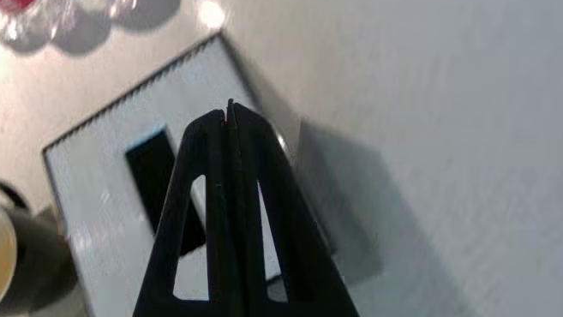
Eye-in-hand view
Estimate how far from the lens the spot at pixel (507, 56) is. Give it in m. approximately 0.394 m
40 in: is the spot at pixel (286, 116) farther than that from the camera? no
